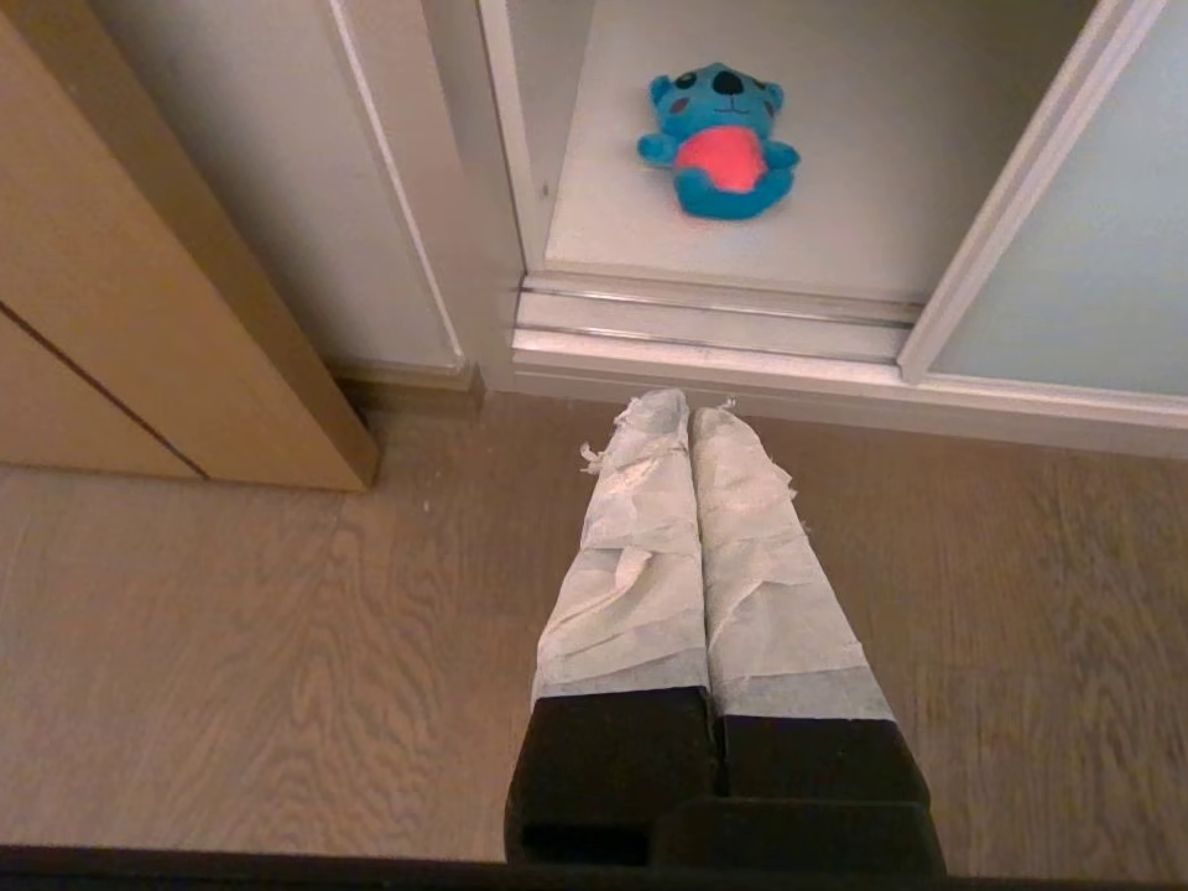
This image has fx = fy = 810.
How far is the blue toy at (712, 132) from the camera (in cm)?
78.9
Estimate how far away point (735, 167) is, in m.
0.769
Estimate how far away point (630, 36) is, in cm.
91.9
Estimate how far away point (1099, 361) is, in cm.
69.2
